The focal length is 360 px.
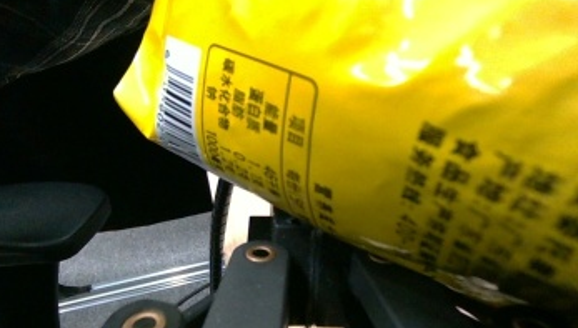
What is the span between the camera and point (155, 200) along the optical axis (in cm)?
104.5

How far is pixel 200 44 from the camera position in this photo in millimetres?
69

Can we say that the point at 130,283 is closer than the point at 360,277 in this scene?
No

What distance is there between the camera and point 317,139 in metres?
0.062

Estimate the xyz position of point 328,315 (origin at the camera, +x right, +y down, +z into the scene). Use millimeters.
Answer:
(9, 34, 81)

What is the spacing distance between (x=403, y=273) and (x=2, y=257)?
29.4 cm

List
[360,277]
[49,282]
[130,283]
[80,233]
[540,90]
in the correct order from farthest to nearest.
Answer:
1. [130,283]
2. [49,282]
3. [80,233]
4. [360,277]
5. [540,90]

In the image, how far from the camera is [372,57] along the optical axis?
5.3cm

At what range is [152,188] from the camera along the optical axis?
1.019m

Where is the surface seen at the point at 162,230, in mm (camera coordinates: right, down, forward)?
(-490, 258, 1367)

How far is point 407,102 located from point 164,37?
1.99 inches

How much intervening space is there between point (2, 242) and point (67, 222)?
0.043m

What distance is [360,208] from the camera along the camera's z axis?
0.063 m

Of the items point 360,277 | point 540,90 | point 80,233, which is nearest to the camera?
point 540,90

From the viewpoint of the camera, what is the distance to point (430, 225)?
5.8cm

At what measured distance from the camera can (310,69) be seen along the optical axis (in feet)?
0.197

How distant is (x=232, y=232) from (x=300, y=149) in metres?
0.258

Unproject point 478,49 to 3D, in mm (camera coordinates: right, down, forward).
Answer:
(24, -15, 47)

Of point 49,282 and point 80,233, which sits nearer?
point 80,233

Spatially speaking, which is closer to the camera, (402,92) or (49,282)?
(402,92)

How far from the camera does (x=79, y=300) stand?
1083 millimetres

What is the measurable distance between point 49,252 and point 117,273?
3.484 feet

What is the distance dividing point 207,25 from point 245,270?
0.172 feet
